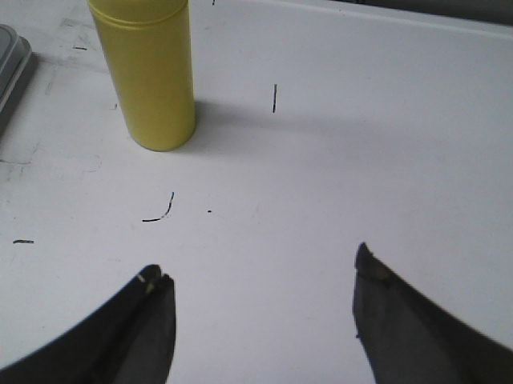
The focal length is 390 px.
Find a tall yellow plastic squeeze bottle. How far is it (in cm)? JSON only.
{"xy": [145, 34], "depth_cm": 25.0}
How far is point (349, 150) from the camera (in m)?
0.388
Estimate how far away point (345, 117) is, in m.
0.408
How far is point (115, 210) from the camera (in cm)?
33.4
